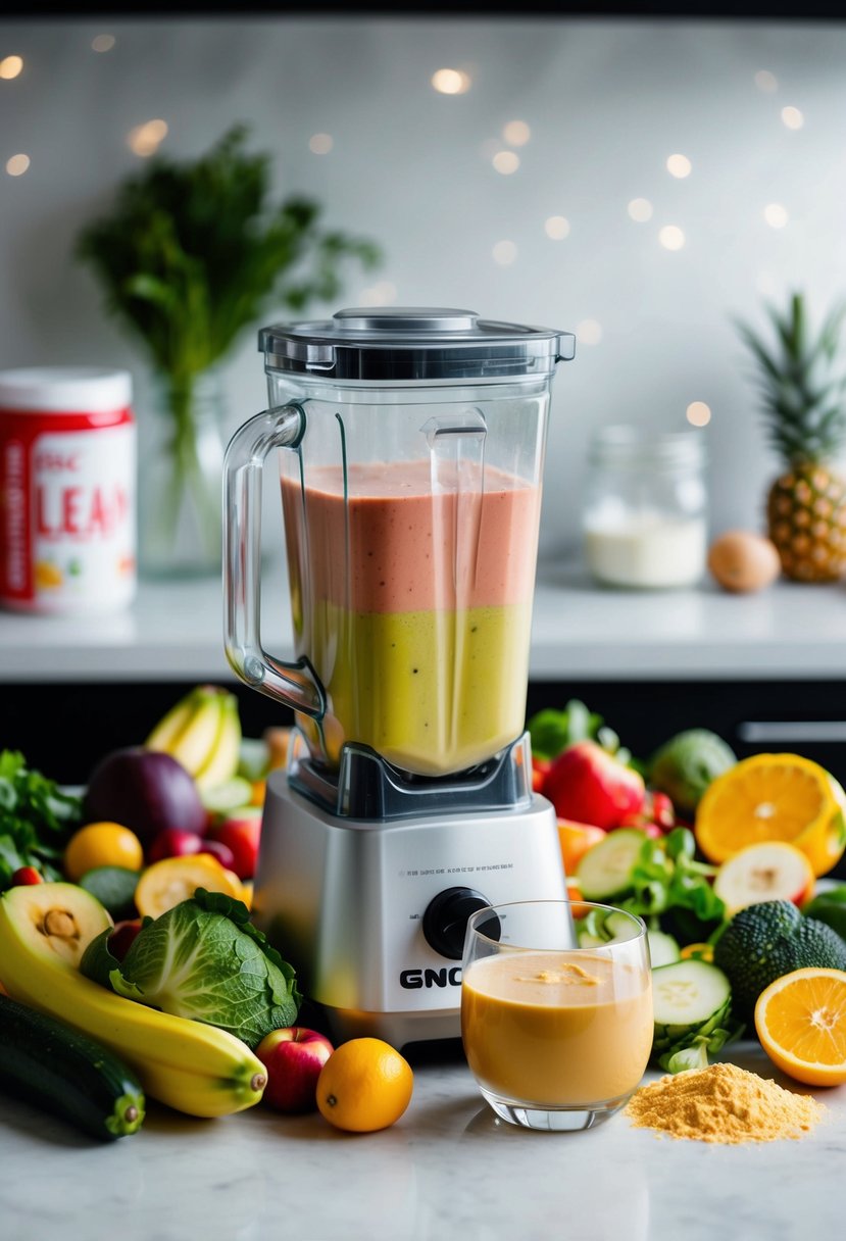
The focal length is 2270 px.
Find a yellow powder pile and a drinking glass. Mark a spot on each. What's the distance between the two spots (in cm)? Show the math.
Yellow powder pile: pixel (724, 1106), depth ≈ 112.5 cm
Drinking glass: pixel (556, 1010), depth ≈ 110.0 cm
Offset across the image ≈ 9.9 cm
Depth offset = 112.5 - 110.0 = 2.5 cm
Straight-line distance = √(offset across the image² + depth offset²) = √(9.9² + 2.5²) = 10.2 cm
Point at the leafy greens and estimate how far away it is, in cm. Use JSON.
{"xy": [202, 970], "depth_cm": 115.0}
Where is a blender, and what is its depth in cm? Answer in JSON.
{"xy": [397, 650], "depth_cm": 121.4}
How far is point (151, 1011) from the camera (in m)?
1.138
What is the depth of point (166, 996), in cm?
114.9
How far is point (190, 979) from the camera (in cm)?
114.8
